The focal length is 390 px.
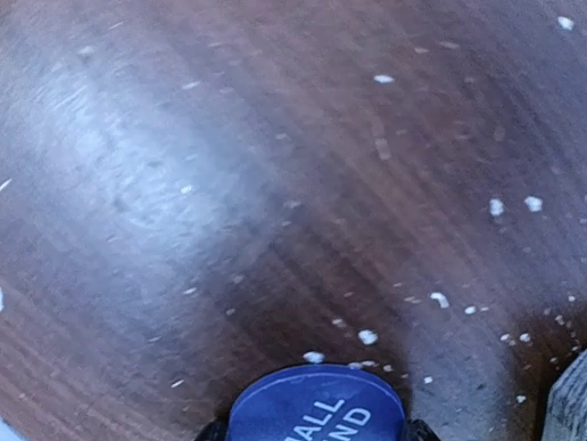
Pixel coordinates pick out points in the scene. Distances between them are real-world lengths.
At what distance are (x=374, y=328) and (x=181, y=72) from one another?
0.067 meters

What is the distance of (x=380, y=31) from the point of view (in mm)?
65

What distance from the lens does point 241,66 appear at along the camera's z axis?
0.067 meters

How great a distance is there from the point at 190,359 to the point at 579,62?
0.372 ft

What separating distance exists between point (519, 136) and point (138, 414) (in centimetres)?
11.7

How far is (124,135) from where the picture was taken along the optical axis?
0.233 feet

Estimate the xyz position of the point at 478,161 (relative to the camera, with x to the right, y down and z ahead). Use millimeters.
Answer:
(37, -12, 72)

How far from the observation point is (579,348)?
0.280 feet

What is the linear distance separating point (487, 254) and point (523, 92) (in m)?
0.036

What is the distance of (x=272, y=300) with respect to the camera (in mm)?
81

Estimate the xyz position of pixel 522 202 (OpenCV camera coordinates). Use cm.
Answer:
(5.0, -0.4, 7.4)

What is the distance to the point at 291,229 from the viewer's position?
7.6cm

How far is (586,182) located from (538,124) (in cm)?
2.0

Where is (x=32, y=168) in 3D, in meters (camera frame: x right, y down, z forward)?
(-0.059, -0.012, 0.073)

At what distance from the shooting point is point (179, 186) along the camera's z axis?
0.074 metres

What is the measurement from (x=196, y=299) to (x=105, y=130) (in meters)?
0.040

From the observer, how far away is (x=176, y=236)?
7.7 centimetres

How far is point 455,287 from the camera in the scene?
0.080 meters
